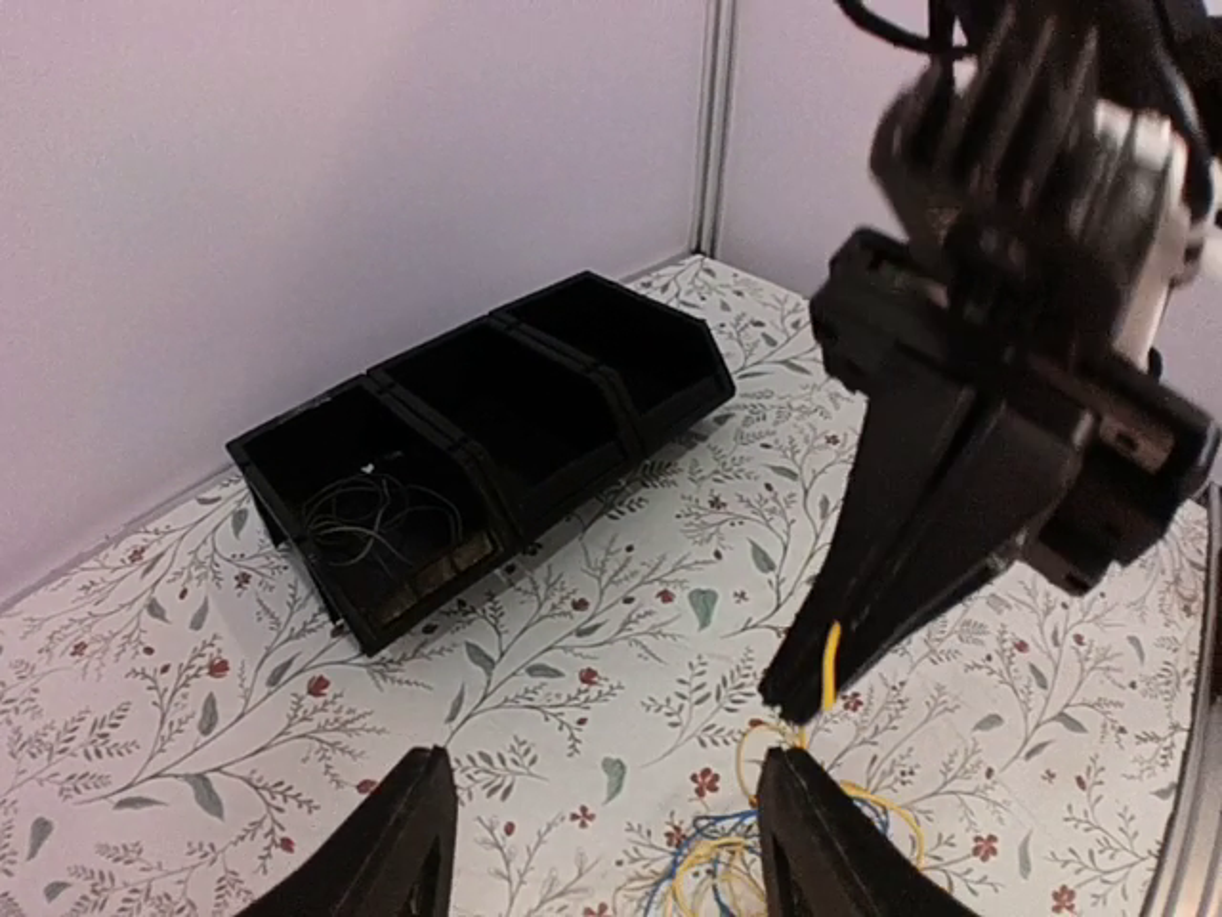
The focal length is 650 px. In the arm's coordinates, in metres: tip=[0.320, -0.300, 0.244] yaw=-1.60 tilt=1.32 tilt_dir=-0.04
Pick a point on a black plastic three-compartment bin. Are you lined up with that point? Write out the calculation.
Black plastic three-compartment bin: pixel (461, 444)
Spot straight below the gripper: below the picture
Error right in the picture: about -0.086 m
Error up in the picture: about 0.273 m
Picture right, in the arm's axes = (cos(yaw), sin(yaw)) = (cos(-1.60), sin(-1.60)) = (-0.029, -1.000)
Picture up, in the arm's axes = (-sin(yaw), cos(yaw)) = (1.000, -0.029)
Move = error right * picture right + error up * picture up = -0.086 * (-0.029, -1.000) + 0.273 * (1.000, -0.029) = (0.275, 0.078) m
Goal = tip + move = (0.320, -0.300) + (0.275, 0.078) = (0.595, -0.222) m
Length of the move = sqrt(0.275^2 + 0.078^2) = 0.286 m
Lined up (within 0.02 m)? 0.286 >= 0.02, so no
